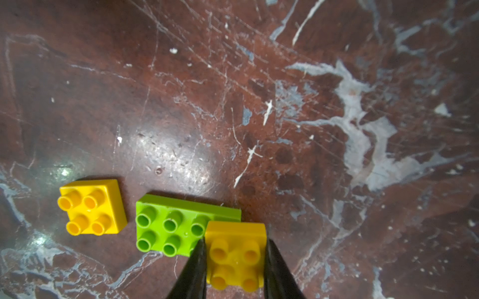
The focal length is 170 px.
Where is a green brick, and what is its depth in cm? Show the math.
Position in the image: (172, 221)
Edge pixels: (181, 254), (190, 201)
Apparent size = √((190 − 181)² + (254 − 201)²) = 54 px
Actual size ≈ 3.2 cm
Distance = focal length × actual size / apparent size = 170 × 3.2 / 54 = 10.1 cm
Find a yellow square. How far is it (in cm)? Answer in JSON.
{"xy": [90, 199], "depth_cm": 10.0}
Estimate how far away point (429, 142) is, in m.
0.09
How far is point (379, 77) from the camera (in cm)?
8.4
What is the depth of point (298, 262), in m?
0.11
